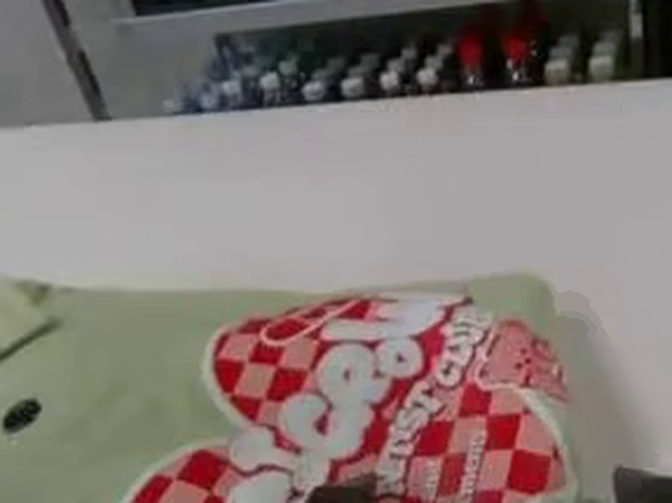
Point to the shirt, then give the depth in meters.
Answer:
(76, 497), 0.296 meters

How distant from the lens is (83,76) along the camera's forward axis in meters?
1.483

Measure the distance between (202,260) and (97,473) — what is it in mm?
161

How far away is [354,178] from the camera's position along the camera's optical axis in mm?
483

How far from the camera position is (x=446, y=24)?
1494mm

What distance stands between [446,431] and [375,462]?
0.99 inches

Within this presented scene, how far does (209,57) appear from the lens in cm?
171.0

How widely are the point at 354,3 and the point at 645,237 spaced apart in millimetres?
1026

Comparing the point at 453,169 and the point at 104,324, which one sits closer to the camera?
the point at 104,324

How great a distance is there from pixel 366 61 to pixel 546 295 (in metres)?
1.242

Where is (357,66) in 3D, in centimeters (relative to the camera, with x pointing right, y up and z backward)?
(4.7, 34.6, -152.0)

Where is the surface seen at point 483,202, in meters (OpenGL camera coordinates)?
(0.080, 0.026, -0.416)

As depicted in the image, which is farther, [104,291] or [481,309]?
[104,291]

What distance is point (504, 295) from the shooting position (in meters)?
0.306

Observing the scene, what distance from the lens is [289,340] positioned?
0.316 metres

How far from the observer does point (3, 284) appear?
0.449 metres

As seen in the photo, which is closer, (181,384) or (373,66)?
(181,384)

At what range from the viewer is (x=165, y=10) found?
1.459 metres
